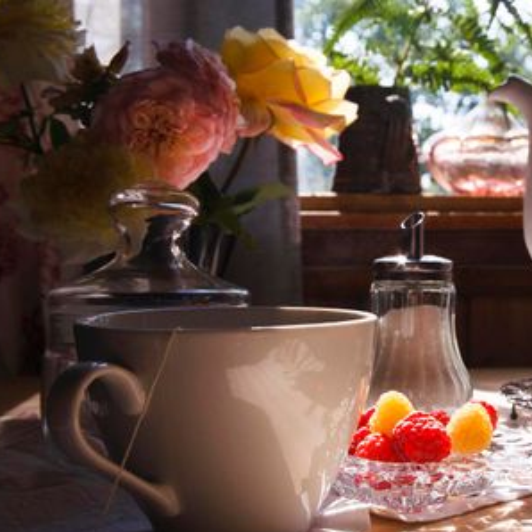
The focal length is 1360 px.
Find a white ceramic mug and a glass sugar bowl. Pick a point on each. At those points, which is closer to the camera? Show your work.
White ceramic mug: pixel (218, 415), depth ≈ 53.5 cm
Glass sugar bowl: pixel (134, 272), depth ≈ 75.0 cm
Depths: 53.5 < 75.0
Closer: white ceramic mug
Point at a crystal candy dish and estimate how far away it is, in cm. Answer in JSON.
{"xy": [436, 477], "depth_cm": 61.4}
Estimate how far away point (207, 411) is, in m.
0.534
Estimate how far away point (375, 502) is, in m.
0.615
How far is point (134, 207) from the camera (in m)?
0.742
